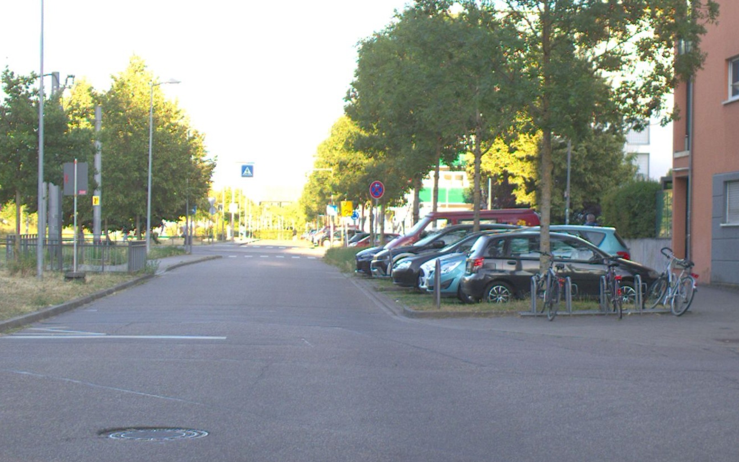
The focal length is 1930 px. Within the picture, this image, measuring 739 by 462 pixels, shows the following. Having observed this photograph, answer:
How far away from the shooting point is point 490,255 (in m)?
37.2

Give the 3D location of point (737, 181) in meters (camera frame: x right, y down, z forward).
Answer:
(8.61, -1.14, 45.51)

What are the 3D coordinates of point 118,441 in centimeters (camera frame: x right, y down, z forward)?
(-173, 144, 1330)

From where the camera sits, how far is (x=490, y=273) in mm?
36974

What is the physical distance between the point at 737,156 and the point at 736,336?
17.4 m

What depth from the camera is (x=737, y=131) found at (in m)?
45.5

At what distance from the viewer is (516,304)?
34511 mm

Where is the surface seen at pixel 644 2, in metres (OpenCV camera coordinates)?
(4.67, -3.86, 33.06)

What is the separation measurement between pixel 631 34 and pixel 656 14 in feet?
2.48

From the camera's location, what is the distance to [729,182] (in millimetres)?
46255

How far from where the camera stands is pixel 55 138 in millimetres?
48814

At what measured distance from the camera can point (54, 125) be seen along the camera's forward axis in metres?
47.5

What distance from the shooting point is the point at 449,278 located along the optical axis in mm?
39579

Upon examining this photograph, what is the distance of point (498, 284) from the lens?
3698cm
